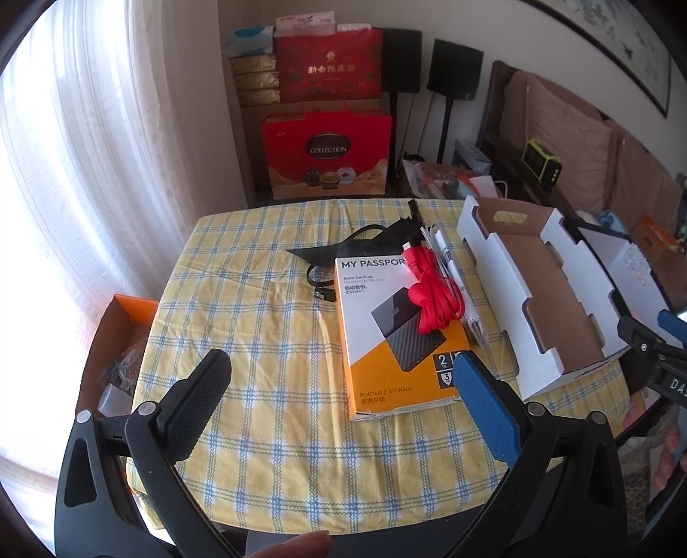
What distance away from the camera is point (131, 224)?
343mm

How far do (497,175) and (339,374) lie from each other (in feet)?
3.018

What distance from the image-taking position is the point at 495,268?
25.5 centimetres

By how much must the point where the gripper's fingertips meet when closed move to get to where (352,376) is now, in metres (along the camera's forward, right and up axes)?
(0.048, 0.008, -0.036)

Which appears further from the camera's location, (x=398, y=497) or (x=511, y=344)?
(x=511, y=344)

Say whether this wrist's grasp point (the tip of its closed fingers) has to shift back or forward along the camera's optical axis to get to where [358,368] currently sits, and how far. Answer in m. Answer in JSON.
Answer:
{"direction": "forward", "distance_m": 0.052}

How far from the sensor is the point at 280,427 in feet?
0.616

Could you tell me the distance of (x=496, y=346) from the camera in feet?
0.769

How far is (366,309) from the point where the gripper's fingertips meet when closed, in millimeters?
85

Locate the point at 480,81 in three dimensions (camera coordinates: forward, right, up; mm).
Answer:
(775, 588, 823)

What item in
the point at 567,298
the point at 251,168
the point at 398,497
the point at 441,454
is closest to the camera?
the point at 398,497

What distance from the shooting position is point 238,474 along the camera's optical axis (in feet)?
0.515

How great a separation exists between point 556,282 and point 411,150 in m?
0.926

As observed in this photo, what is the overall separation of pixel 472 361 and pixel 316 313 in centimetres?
19.2

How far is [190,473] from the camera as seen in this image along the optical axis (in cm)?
15.1

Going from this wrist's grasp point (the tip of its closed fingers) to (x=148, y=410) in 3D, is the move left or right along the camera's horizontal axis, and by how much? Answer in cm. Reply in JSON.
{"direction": "left", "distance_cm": 5.9}

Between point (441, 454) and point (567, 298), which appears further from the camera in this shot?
point (567, 298)

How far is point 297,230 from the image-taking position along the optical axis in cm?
35.0

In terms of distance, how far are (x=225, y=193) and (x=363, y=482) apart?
0.580 m

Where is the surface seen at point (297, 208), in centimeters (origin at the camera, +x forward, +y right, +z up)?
(38.6, -6.6, 10.3)

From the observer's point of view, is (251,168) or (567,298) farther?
(251,168)

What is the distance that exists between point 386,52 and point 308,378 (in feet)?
2.692

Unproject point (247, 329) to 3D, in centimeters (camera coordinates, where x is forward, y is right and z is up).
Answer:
(25.2, -9.5, -5.4)

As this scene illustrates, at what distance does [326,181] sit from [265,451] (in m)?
0.662

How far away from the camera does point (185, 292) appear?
0.282 metres

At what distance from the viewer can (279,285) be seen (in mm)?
290

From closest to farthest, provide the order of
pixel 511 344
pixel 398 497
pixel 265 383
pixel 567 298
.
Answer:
pixel 398 497 → pixel 265 383 → pixel 511 344 → pixel 567 298
